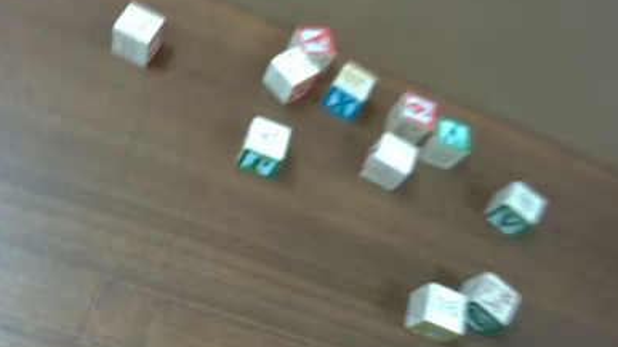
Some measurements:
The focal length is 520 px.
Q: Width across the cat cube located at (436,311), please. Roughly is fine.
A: 4cm.
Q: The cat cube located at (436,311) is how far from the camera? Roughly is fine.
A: 37cm.
